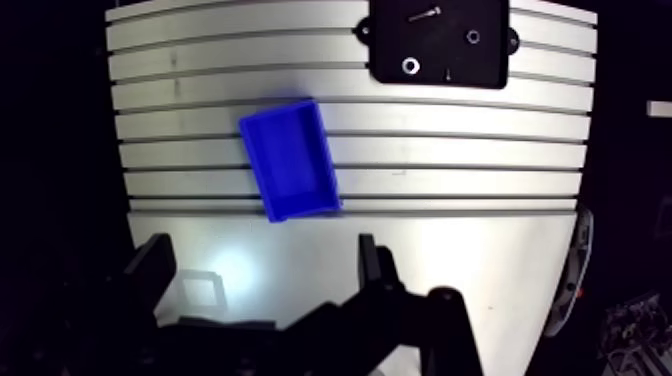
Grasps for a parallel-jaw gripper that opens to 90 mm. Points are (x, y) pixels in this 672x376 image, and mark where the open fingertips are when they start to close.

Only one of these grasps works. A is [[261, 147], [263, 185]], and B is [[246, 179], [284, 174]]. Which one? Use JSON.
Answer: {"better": "B", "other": "too_narrow"}

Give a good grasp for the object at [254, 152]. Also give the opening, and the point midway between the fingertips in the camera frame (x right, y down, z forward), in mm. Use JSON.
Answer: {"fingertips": [[243, 170], [281, 163]], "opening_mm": 56, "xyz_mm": [-99, -44, 537]}

